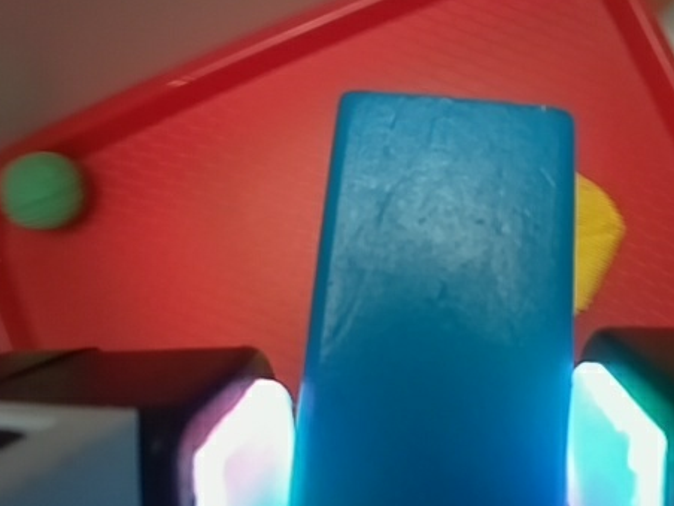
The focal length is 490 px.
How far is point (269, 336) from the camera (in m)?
0.274
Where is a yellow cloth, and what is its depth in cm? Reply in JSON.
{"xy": [601, 227], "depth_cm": 27.7}
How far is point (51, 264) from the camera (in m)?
0.269
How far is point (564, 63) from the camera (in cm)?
29.6
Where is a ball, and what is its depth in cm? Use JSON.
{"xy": [41, 185], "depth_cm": 25.2}
